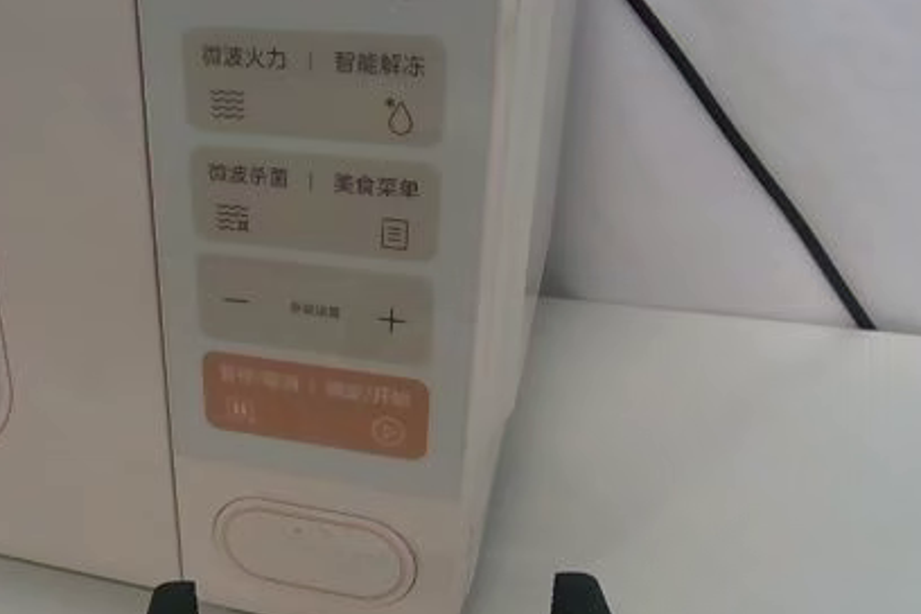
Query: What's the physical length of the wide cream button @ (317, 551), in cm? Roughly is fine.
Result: 6
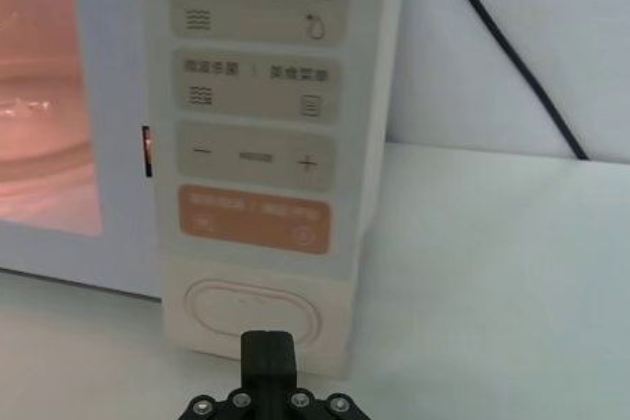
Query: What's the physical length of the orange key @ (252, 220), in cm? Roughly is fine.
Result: 6
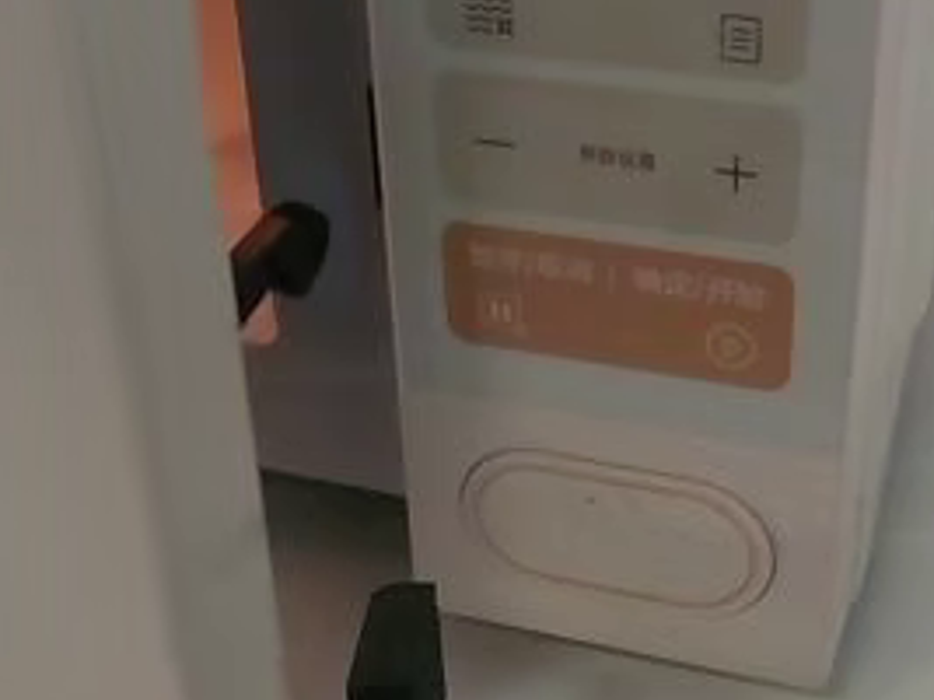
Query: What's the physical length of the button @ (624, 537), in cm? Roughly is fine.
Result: 6
